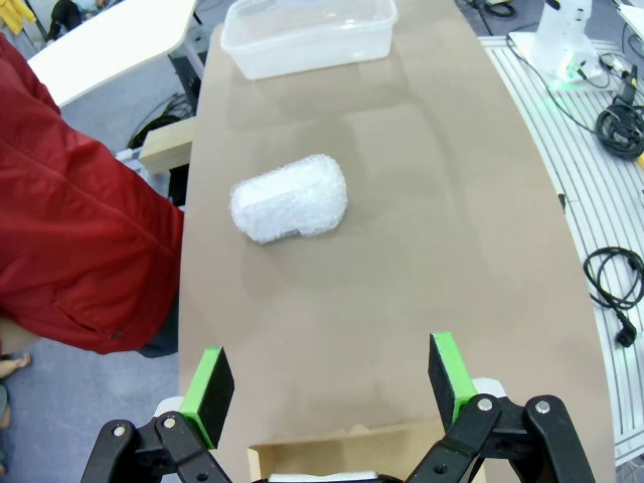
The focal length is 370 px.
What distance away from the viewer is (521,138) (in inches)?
20.98

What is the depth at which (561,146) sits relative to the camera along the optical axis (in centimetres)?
66.6

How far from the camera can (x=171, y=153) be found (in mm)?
1576

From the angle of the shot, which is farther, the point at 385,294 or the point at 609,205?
the point at 609,205

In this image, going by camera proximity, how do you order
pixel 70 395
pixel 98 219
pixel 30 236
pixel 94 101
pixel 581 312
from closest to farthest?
pixel 30 236 < pixel 581 312 < pixel 98 219 < pixel 70 395 < pixel 94 101

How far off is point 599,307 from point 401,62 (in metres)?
0.592

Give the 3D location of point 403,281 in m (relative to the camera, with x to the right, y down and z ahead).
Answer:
(0.105, 0.045, 0.479)

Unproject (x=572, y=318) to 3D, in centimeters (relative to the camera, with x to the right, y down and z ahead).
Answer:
(34.0, 9.7, 41.6)

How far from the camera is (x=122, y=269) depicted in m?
0.543

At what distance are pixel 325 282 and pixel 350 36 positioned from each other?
0.431 meters

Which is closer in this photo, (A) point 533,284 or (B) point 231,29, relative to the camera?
(A) point 533,284

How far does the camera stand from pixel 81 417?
4.592 feet

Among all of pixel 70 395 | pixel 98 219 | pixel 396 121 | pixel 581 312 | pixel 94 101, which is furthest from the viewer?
pixel 94 101

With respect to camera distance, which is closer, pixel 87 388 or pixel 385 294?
pixel 385 294

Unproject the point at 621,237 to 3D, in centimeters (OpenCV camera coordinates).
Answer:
(60.3, -1.9, 56.8)

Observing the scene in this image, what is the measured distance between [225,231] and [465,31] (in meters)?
0.642

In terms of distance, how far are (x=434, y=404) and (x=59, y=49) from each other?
5.472 feet

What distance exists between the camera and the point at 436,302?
1.512ft

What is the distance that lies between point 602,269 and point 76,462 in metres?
2.200

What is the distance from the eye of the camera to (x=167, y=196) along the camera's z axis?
165.7 centimetres

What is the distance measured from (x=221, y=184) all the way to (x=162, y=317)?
0.301m

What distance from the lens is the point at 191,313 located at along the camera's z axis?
1.674ft

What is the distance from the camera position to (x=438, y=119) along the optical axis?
0.571 meters
